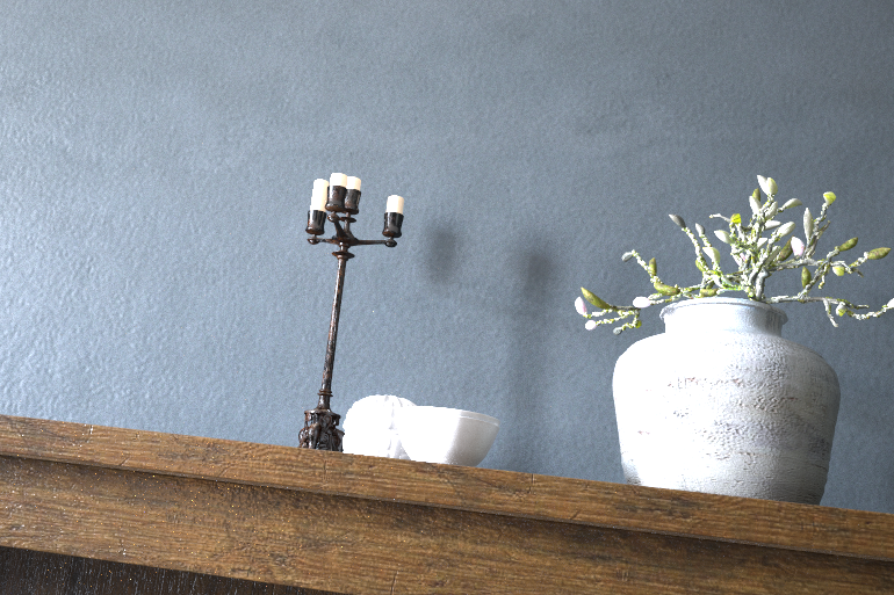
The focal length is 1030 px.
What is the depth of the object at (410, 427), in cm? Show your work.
Opposite edges: (344, 421), (495, 439)
Physical size: about 18.0 cm
Size in pixels = sqrt((495 - 344)^2 + (439 - 421)^2) = 152 px
Distance = focal length * physical size / size in pixels = 1030 * 18.0 / 152 = 122.0 cm
